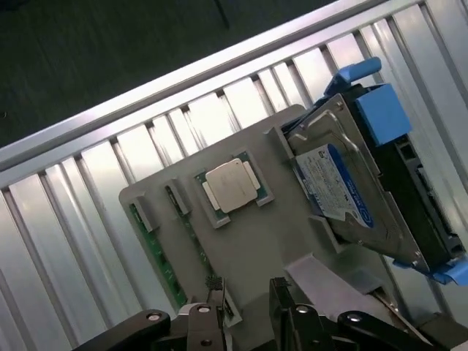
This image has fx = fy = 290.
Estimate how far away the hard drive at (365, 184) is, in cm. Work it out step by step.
True span ≈ 10.1 cm
Edge pixels: (324, 104), (407, 264)
Span in pixels = √((407 - 324)² + (264 - 104)²) = 180 px
Distance = focal length · true span / span in pixels = 290 · 10.1 / 180 = 16.3 cm
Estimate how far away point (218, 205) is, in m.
0.27
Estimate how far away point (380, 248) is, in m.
0.18
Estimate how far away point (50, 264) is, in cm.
28.7
